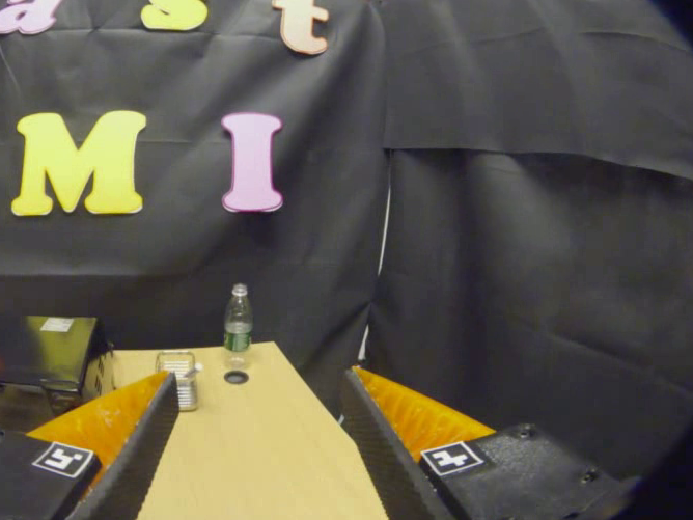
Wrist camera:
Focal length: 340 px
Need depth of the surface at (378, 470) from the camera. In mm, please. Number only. 95
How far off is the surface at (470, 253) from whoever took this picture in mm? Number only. 842
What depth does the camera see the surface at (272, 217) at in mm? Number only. 923
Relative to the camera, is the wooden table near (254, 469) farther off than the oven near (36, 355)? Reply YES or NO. YES
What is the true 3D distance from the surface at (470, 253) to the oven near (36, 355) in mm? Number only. 953
